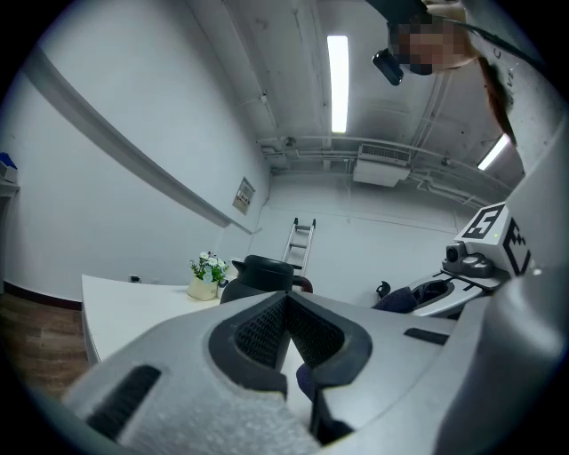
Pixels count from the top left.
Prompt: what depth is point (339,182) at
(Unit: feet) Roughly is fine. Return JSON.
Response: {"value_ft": 9}

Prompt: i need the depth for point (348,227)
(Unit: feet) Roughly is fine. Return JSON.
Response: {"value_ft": 8}

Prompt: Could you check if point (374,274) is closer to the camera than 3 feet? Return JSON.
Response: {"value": false}

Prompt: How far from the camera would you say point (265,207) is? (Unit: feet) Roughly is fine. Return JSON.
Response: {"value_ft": 10}

